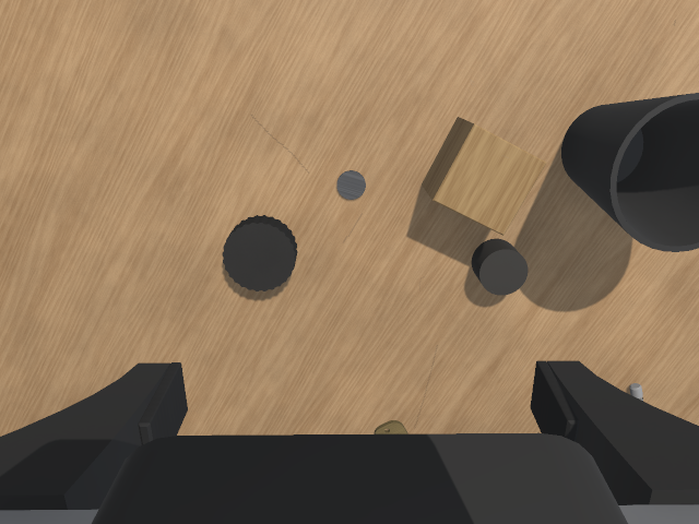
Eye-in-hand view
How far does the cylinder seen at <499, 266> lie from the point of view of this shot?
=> 14.1 inches
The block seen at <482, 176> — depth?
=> 12.5 inches
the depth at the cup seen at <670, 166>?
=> 13.1 inches
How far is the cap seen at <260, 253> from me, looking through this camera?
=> 14.1 inches
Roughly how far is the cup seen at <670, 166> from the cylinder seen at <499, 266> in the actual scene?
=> 4.4 inches
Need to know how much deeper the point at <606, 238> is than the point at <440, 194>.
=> 2.3 inches
